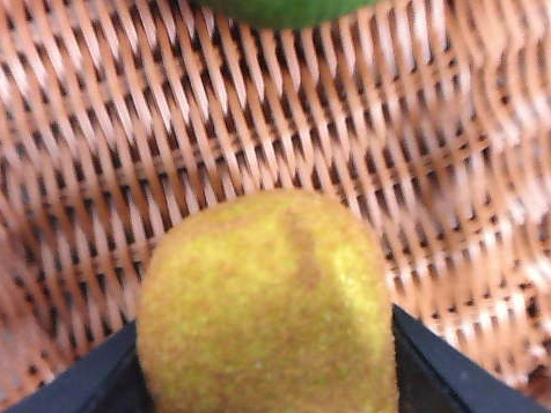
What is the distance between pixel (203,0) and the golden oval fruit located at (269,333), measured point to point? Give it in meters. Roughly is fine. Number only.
0.07
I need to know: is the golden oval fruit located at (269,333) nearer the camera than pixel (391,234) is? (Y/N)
Y
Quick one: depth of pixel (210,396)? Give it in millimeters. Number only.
93
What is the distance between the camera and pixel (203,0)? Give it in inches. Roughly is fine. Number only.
5
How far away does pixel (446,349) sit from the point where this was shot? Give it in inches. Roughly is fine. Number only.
4
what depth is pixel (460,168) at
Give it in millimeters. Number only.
147
